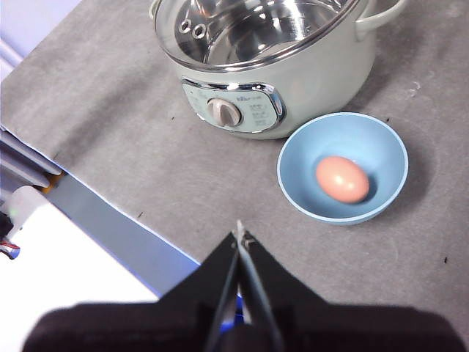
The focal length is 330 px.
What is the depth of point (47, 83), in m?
0.662
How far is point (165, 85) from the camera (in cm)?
54.6
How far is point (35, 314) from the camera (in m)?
0.414
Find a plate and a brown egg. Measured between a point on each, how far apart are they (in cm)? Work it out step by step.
Plate: pixel (300, 158), depth: about 36.4 cm
Brown egg: pixel (341, 179), depth: about 33.0 cm
Offset in the image plane: about 4.1 cm
Depth offset = 36.4 - 33.0 = 3.4 cm
Total distance = sqrt(offset in the image plane^2 + depth offset^2) = sqrt(4.1^2 + 3.4^2) = 5.3 cm
